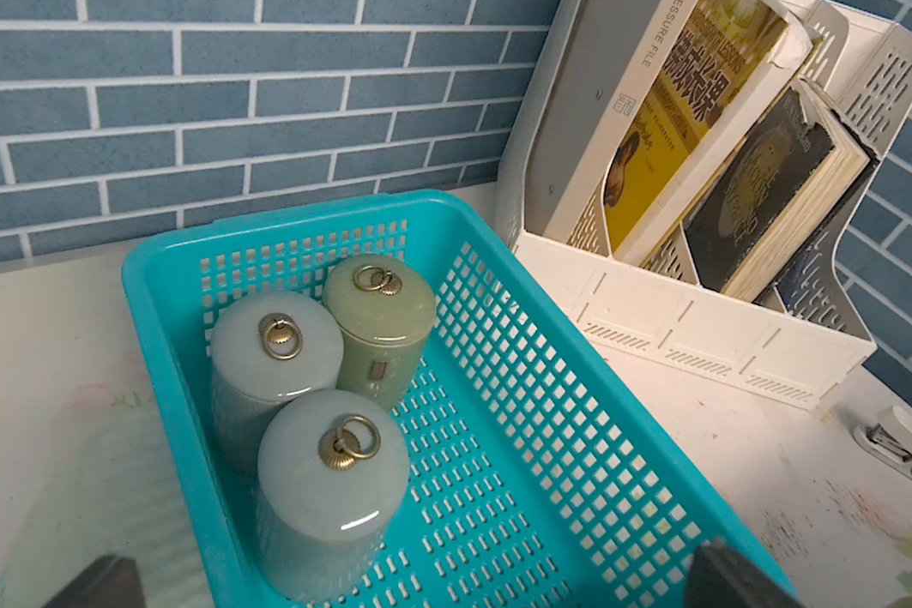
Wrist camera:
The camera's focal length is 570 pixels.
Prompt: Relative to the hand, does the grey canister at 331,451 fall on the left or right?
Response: left

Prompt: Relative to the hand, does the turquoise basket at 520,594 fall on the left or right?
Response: right

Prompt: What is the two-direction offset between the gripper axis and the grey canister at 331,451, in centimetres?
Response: 4.2 left, 14.2 down

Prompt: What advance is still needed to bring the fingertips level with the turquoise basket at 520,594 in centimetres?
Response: 16.8

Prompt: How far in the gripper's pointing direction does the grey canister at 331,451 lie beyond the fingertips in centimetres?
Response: 15.7

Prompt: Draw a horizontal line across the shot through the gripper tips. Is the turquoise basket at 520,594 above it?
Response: no

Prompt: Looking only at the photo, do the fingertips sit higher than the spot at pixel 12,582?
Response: yes

